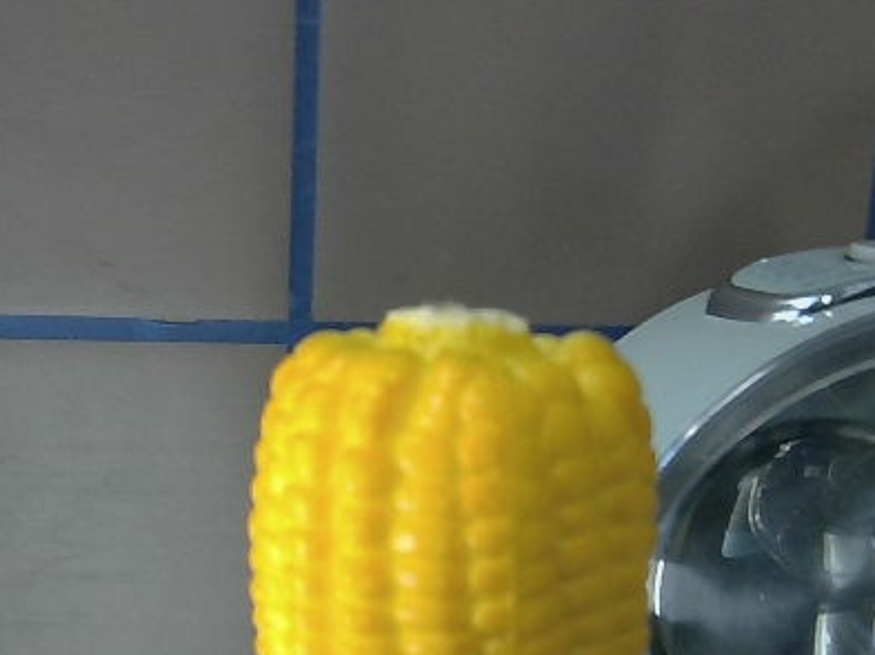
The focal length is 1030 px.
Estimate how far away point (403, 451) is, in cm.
11.3
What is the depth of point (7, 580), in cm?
43.5
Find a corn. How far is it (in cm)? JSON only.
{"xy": [451, 529], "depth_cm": 11.2}
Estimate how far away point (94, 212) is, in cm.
40.8
